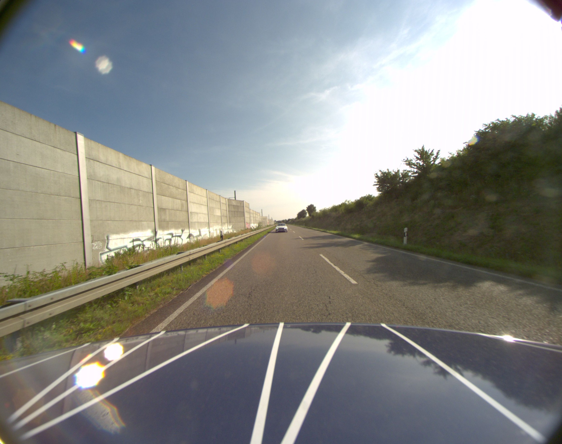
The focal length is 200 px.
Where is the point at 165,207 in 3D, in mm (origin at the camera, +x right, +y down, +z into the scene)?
(-9156, -1331, 15468)

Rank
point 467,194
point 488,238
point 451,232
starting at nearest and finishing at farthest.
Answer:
point 488,238, point 451,232, point 467,194

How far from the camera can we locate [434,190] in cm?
1689

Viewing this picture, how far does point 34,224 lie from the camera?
24.2ft

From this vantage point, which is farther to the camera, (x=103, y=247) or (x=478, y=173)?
(x=478, y=173)

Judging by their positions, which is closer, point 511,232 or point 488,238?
point 511,232

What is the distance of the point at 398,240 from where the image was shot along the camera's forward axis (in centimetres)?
1475

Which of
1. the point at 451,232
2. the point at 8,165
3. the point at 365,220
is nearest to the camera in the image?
the point at 8,165

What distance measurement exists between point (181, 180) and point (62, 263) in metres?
11.5

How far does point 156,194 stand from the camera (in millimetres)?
14431

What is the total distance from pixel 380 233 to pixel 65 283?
1979 cm

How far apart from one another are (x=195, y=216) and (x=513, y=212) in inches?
901

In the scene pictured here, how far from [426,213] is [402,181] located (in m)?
9.56

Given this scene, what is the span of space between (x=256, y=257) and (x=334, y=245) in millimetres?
5845

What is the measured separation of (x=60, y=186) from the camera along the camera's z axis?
831 centimetres

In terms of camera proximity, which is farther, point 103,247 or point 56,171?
point 103,247

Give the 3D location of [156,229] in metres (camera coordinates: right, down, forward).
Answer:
(-9.02, 0.40, 14.20)

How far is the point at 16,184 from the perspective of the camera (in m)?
6.95

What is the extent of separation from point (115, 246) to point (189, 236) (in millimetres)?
8131

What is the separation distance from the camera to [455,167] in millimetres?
15393

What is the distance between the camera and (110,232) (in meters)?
10.5

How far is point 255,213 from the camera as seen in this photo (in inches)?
2491

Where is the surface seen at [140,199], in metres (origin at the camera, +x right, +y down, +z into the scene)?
(-9.23, -1.62, 12.90)
